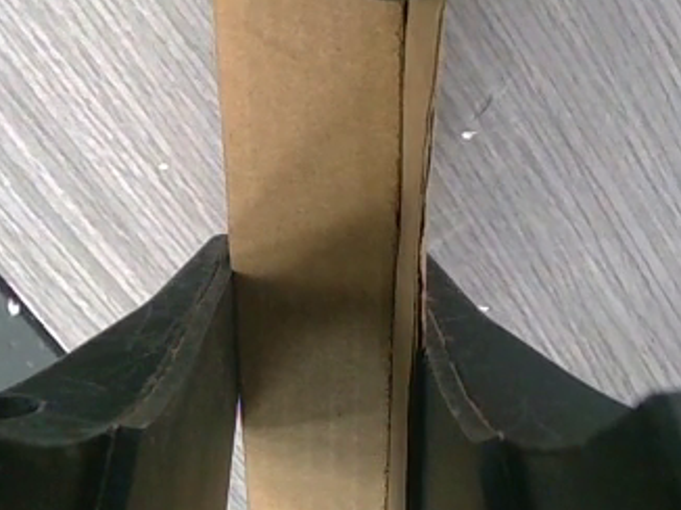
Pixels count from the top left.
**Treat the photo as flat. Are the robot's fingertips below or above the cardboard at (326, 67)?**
Below.

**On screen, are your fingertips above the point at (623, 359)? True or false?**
True.

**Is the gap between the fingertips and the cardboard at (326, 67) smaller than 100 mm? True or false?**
True.

